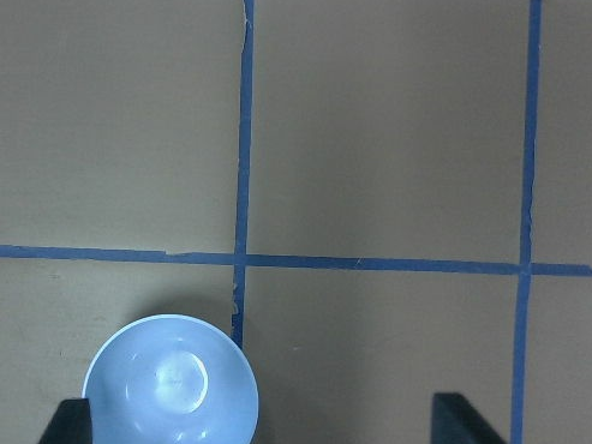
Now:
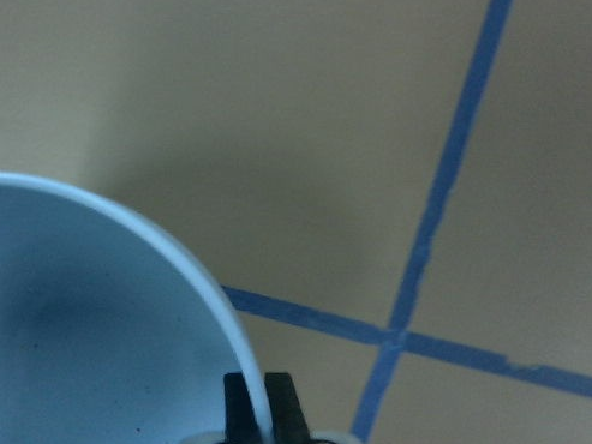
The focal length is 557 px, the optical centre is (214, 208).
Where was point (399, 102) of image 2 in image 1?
[502, 139]
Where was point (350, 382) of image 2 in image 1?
[513, 296]
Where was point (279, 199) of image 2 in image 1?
[450, 204]
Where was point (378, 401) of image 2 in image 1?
[532, 303]
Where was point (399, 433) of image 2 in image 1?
[547, 319]
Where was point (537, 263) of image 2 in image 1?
out of view
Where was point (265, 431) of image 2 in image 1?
on the gripper
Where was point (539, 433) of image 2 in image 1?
out of view
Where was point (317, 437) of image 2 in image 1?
on the gripper
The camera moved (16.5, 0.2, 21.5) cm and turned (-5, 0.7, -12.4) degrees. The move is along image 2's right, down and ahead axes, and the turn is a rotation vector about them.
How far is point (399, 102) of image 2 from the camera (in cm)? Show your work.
Match in image 1: (502, 139)
Lens distortion: small
With the camera's turn undone = (502, 139) rotated by (5, -0.7, 12.4) degrees = (510, 153)
Parallax in x = 510 - 399 = 111 px
Pixels from centre = 510 - 214 = 296 px
Depth = (focal length * move right - pixels from centre * move ahead) / parallax = (557 * 16.5 - 296 * 21.5) / 111 = (9190.5 - 6364) / 111 = 2826.5 / 111 = 25.5 cm
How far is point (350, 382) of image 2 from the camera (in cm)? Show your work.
Match in image 1: (513, 296)
Lens distortion: small
With the camera's turn undone = (513, 296) rotated by (5, -0.7, 12.4) degrees = (480, 307)
Parallax in x = 480 - 350 = 130 px
Pixels from centre = 480 - 214 = 266 px
Depth = (focal length * move right - pixels from centre * move ahead) / parallax = (557 * 16.5 - 266 * 21.5) / 130 = (9190.5 - 5719) / 130 = 3471.5 / 130 = 26.7 cm
